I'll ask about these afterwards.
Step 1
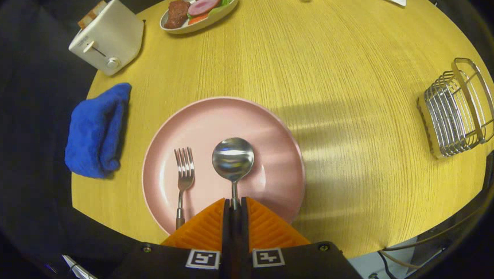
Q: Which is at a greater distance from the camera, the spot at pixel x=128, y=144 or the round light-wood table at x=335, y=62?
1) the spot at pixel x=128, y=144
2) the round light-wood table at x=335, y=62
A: 1
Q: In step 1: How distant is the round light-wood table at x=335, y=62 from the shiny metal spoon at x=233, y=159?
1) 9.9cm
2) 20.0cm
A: 2
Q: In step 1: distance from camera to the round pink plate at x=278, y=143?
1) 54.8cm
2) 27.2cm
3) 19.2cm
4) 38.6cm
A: 3
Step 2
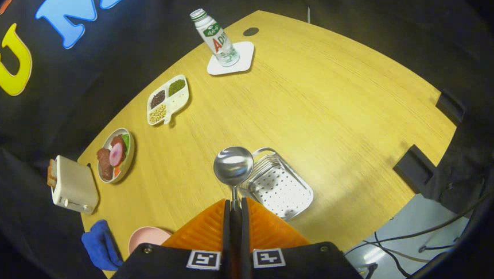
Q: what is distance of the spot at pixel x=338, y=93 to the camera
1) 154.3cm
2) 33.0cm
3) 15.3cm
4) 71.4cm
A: 2
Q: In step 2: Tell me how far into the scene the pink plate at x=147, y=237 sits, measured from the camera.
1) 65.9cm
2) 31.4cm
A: 2
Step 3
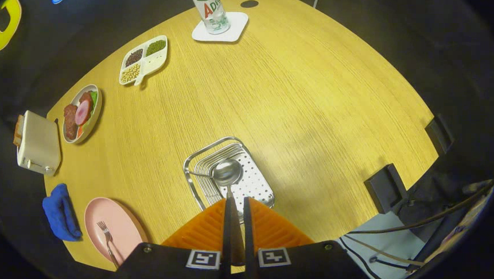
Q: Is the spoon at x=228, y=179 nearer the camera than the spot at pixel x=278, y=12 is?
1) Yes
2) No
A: 1
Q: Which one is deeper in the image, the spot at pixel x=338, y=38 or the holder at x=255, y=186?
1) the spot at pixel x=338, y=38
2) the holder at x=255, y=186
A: 1
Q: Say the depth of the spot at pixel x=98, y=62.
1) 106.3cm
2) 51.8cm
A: 2
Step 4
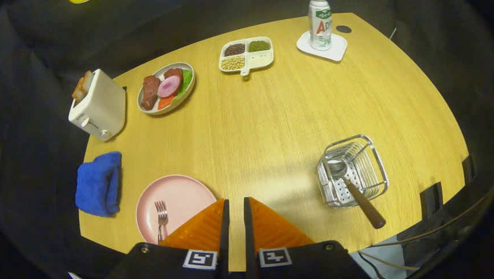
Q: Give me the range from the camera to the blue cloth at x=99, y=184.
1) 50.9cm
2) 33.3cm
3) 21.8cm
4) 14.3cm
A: 2
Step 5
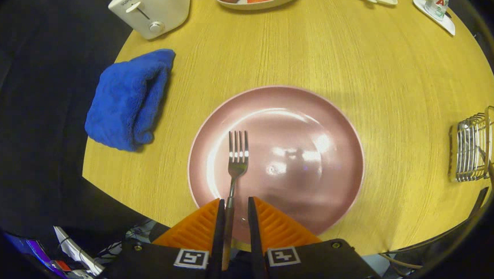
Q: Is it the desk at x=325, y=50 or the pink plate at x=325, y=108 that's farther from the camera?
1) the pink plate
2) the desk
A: 2
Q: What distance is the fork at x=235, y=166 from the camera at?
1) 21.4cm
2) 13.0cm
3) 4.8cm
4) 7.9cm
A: 1
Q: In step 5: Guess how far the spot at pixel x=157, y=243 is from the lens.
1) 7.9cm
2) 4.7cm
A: 1
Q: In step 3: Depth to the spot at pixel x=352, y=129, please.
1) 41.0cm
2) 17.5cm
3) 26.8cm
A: 3
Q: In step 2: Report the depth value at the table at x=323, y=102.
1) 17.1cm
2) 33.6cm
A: 2
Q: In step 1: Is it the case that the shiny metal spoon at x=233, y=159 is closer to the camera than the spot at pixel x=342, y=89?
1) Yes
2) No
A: 1
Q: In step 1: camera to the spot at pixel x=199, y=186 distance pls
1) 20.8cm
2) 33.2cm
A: 1
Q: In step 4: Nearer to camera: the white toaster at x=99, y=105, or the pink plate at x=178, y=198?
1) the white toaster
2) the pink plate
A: 2
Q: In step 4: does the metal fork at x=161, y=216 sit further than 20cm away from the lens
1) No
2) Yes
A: 2
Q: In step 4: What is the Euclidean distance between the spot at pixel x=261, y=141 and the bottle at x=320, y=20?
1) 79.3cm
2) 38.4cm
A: 2
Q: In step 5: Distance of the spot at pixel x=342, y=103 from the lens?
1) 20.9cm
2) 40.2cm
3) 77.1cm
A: 1
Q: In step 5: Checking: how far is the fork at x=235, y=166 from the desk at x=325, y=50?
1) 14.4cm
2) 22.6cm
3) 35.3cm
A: 2
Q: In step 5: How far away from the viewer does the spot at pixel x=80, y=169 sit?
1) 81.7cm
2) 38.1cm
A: 2
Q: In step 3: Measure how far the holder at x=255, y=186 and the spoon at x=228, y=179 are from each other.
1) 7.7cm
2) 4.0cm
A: 2
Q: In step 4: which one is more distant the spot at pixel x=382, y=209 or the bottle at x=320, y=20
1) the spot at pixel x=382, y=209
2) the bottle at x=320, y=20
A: 2
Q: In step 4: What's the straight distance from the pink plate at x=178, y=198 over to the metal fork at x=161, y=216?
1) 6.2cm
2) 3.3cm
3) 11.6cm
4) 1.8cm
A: 1
